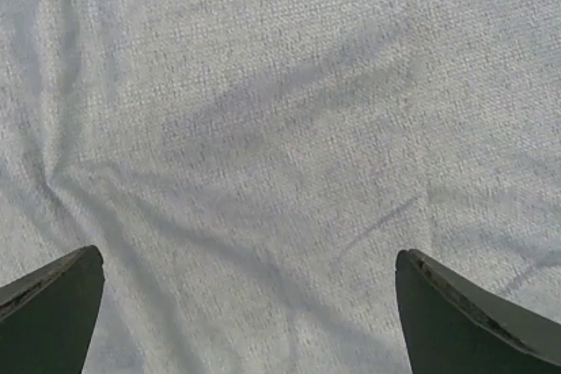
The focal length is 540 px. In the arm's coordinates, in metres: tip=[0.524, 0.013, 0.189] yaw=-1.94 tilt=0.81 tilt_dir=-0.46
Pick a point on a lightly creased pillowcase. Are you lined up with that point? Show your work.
Lightly creased pillowcase: pixel (313, 125)
Where the gripper would land if lowered straight down: (238, 203)
Error right in the picture ~ 0.043 m
Error up in the picture ~ 0.046 m
Picture right, in the arm's axes = (cos(yaw), sin(yaw)) = (cos(-1.94), sin(-1.94)) = (-0.361, -0.933)
Picture up, in the arm's axes = (-sin(yaw), cos(yaw)) = (0.933, -0.361)
Move = error right * picture right + error up * picture up = 0.043 * (-0.361, -0.933) + 0.046 * (0.933, -0.361) = (0.027, -0.057) m
Goal = tip + move = (0.524, 0.013) + (0.027, -0.057) = (0.551, -0.044) m
Length of the move = sqrt(0.027**2 + (-0.057)**2) = 0.063 m
Lined up (within 0.02 m)? 0.063 >= 0.02, so no
